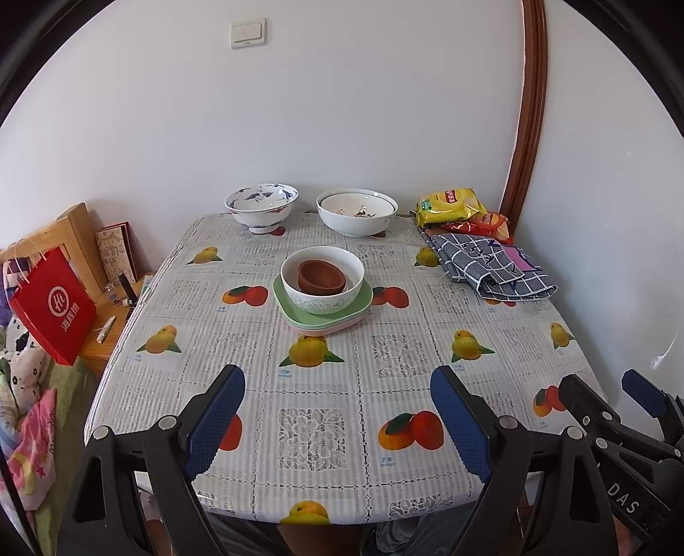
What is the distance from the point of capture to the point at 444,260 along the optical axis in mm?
516

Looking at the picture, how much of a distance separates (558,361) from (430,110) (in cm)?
67.6

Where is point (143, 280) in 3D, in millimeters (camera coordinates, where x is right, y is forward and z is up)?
(-679, 735, 61)

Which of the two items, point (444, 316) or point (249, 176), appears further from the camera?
point (249, 176)

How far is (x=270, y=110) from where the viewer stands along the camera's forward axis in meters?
0.54

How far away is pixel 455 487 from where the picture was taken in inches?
8.78

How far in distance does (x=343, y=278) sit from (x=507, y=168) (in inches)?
28.12

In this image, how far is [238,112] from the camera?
0.53 m

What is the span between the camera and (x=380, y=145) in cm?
61.8

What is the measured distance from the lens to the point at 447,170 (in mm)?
665

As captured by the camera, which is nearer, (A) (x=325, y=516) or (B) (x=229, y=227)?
(A) (x=325, y=516)

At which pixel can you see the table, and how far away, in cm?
[385,342], 38.4 cm

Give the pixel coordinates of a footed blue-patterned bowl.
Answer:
(262,207)

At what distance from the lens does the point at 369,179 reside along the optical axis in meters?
0.68

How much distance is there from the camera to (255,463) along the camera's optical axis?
0.24 metres

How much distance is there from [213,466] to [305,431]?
12.1 cm

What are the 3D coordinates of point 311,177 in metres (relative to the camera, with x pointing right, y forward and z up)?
(-0.073, 0.667, 0.331)

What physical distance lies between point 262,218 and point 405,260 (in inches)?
12.81

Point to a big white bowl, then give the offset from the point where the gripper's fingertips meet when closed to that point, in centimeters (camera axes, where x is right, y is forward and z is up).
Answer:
(357, 220), offset (4.2, 40.8, 19.9)

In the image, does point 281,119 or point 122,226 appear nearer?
point 281,119
